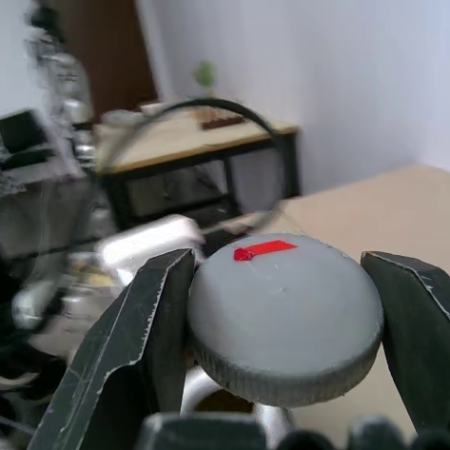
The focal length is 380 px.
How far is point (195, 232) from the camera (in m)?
0.162
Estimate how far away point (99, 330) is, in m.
0.065
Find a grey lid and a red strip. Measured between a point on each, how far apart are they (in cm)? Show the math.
Grey lid: pixel (287, 322), depth ≈ 8.0 cm
Red strip: pixel (243, 254), depth ≈ 9.9 cm
Difference in the image plane ≈ 1.7 cm
Depth difference = 9.9 − 8.0 = 1.9 cm
Straight-line distance = √(difference in the image plane² + depth difference²) = √(1.7² + 1.9²) = 2.5 cm
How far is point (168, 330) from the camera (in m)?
0.073
